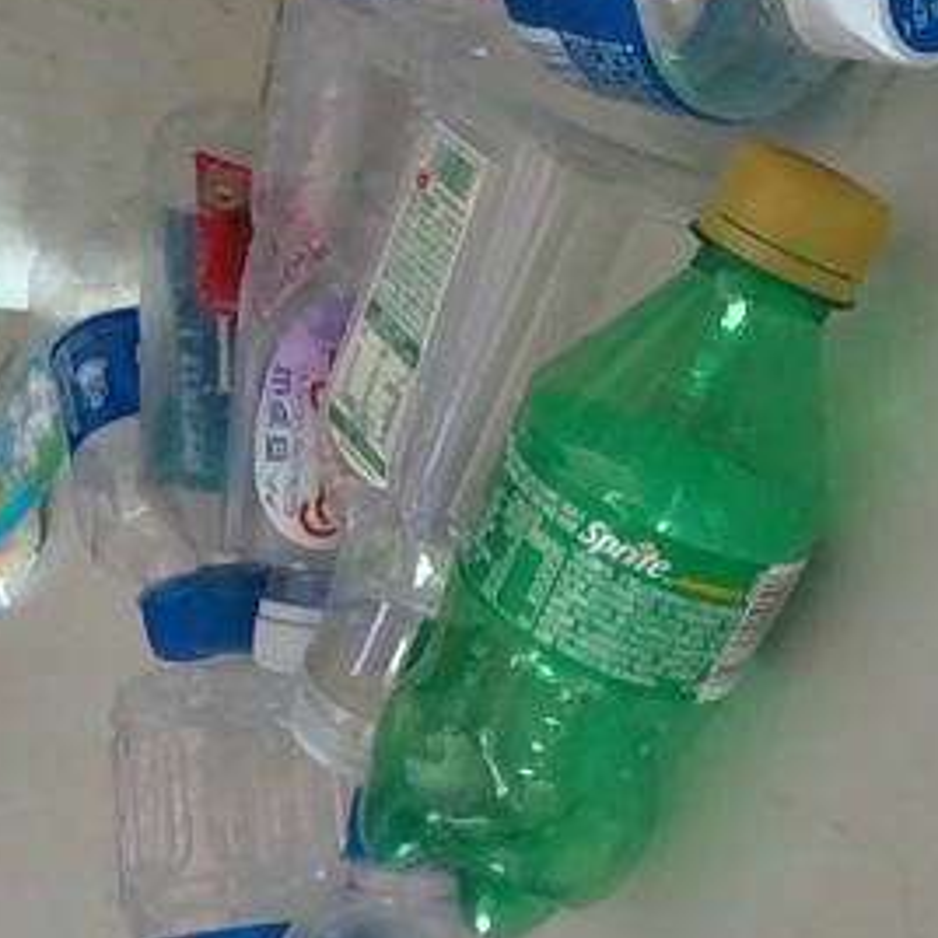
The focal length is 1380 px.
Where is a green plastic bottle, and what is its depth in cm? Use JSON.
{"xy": [624, 565], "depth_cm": 23.4}
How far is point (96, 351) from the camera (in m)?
0.45
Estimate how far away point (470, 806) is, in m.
0.26
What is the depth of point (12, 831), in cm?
64.1
